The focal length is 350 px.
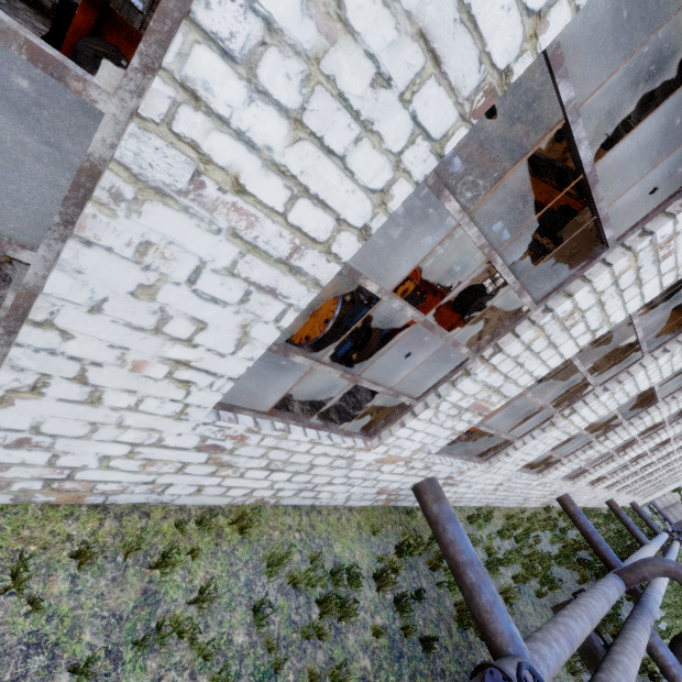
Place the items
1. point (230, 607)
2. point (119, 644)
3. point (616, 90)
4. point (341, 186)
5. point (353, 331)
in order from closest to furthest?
point (341, 186), point (119, 644), point (616, 90), point (230, 607), point (353, 331)

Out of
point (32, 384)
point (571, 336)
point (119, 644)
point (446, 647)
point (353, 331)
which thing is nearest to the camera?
point (32, 384)

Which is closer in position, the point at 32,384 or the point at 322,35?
the point at 322,35

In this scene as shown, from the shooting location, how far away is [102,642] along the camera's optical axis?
3.32 metres

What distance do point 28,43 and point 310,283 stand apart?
6.36 ft

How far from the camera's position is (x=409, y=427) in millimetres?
5400

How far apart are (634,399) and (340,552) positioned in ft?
35.0

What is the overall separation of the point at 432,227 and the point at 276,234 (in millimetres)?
24941

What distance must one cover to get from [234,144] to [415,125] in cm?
114

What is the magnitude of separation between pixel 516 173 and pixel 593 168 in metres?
14.5

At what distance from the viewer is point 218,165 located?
2.02m

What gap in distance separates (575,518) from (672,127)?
16.0 m

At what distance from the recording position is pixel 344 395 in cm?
919

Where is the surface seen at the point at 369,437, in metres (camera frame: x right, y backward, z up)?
(0.44, -5.52, -1.50)

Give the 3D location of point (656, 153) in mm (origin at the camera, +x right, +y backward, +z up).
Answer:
(3783, -4221, 2256)

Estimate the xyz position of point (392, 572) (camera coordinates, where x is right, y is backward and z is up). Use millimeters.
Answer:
(864, -6016, -3912)

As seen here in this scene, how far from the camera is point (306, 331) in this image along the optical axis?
26.8 ft

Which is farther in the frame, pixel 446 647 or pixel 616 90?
pixel 446 647

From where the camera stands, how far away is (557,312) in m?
4.47

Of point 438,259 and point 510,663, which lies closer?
point 510,663

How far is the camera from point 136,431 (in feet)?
11.1

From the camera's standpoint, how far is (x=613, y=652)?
26.9 ft

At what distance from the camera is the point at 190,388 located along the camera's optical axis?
127 inches
